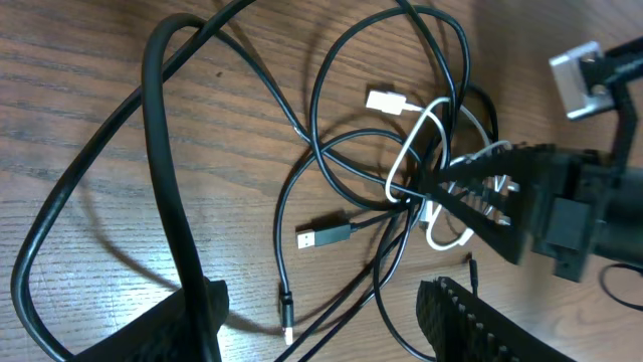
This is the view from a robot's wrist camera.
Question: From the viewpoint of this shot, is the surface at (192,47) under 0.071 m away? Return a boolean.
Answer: false

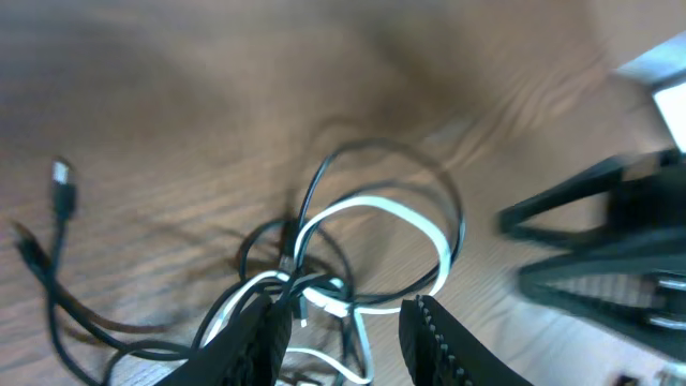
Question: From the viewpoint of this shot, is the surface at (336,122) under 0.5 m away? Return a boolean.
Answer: true

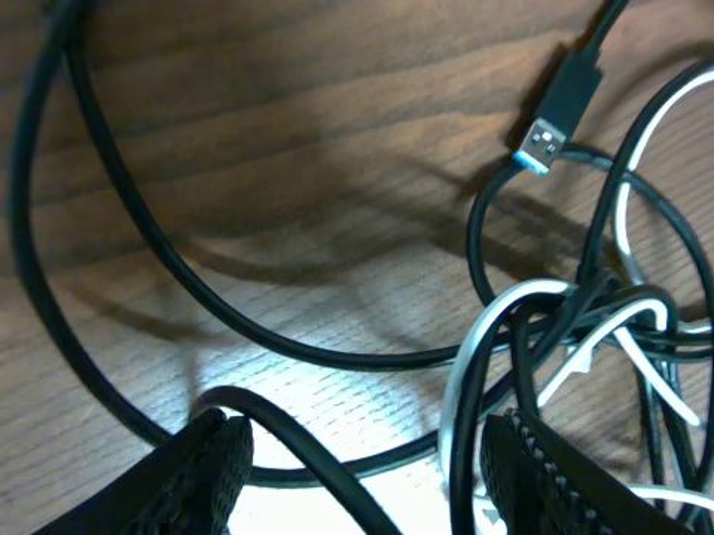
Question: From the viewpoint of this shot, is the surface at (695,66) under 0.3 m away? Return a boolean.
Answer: true

